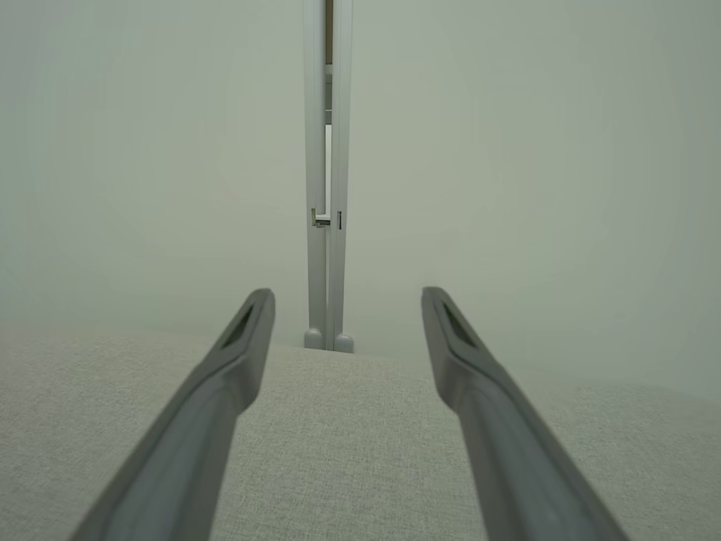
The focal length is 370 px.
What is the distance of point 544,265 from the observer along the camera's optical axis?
27.32 inches

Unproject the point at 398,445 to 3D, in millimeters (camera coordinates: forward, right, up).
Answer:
(326, 33, -153)

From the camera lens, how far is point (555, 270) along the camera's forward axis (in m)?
0.695

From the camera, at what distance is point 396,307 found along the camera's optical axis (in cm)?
75.9

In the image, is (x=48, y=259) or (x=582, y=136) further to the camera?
(x=48, y=259)

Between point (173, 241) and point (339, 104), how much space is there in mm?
458

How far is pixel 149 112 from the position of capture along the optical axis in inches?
27.62

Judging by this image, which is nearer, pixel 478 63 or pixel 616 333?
pixel 478 63

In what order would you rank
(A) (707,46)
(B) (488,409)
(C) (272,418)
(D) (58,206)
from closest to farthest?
(B) (488,409), (C) (272,418), (A) (707,46), (D) (58,206)

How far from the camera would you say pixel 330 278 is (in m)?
0.763

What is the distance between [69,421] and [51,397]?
0.186ft

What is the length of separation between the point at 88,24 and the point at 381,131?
2.003ft

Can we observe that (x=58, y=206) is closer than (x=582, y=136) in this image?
No

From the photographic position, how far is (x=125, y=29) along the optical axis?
65.6 cm

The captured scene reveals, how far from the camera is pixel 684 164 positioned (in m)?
0.616

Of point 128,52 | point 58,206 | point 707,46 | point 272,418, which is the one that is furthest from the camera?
point 58,206

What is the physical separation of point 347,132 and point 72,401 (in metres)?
0.565

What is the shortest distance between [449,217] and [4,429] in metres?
0.667

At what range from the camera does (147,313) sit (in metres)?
0.849

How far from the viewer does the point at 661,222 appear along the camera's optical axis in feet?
2.124

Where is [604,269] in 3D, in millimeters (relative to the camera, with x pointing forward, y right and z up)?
(683, 434, 2)

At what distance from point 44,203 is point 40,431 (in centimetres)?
71.7

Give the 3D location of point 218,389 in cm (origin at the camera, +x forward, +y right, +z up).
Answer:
(7.7, -3.0, -2.5)
